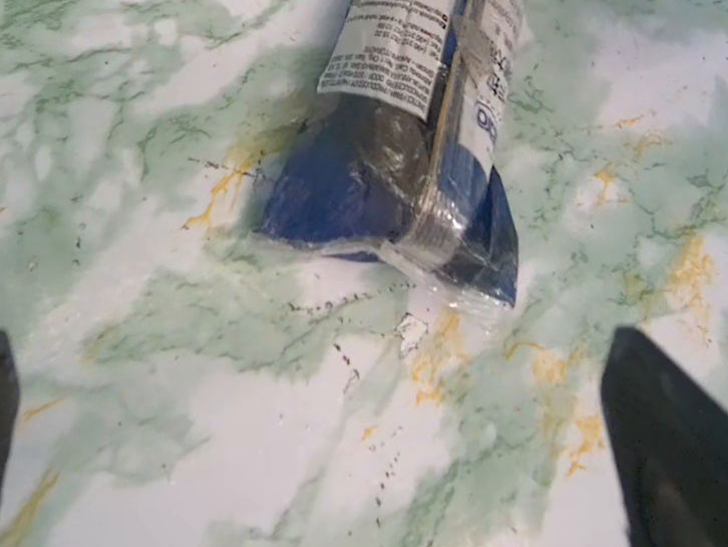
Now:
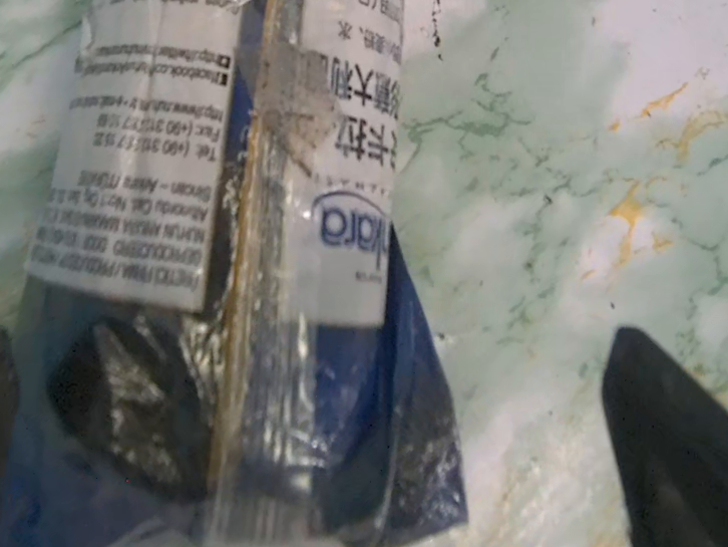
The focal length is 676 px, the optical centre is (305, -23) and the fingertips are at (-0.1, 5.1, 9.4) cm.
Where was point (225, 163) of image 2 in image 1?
[441, 64]
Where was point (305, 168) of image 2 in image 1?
[474, 84]
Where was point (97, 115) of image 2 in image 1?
[377, 23]
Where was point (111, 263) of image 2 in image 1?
[385, 87]
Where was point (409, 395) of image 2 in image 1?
[498, 225]
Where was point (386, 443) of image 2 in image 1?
[487, 240]
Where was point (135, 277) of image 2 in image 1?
[397, 97]
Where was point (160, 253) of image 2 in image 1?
[410, 90]
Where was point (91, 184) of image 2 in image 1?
[373, 52]
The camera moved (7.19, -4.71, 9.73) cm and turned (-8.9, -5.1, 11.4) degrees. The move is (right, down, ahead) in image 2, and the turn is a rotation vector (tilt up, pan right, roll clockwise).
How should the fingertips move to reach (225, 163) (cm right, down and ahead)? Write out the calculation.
Match in image 1: (441, 64)
Lens distortion: small
Corrected for the turn = (441, 64) rotated by (8.9, 5.1, -11.4) degrees = (508, -75)
Parallax in x = 508 - 225 = 283 px
Pixels from centre = 508 - 305 = 203 px
Depth = (focal length * move right - pixels from centre * move ahead) / parallax = (676 * 7.19 - 203 * 9.73) / 283 = (4860.44 - 1975.19) / 283 = 2885.25 / 283 = 10.2 cm
Right of the camera ~ -1.2 cm
Down from the camera ~ 2.6 cm
Offset = (right, down, depth) - fingertips = (-1.2, 2.6, 10.2) - (-0.1, 5.1, 9.4) = (-1.1, -2.5, 0.8) cm
Between the fingers? no
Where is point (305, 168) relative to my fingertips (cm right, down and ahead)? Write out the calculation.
Match in image 1: (474, 84)
Lens distortion: small
Corrected for the turn = (474, 84) rotated by (8.9, 5.1, -11.4) degrees = (545, -62)
Parallax in x = 545 - 305 = 240 px
Pixels from centre = 545 - 305 = 240 px
Depth = (focal length * move right - pixels from centre * move ahead) / parallax = (676 * 7.19 - 240 * 9.73) / 240 = (4860.44 - 2335.2) / 240 = 2525.24 / 240 = 10.5 cm
Right of the camera ~ 0.0 cm
Down from the camera ~ 2.8 cm
Offset = (right, down, depth) - fingertips = (0.0, 2.8, 10.5) - (-0.1, 5.1, 9.4) = (0.1, -2.3, 1.1) cm
Between the fingers? no
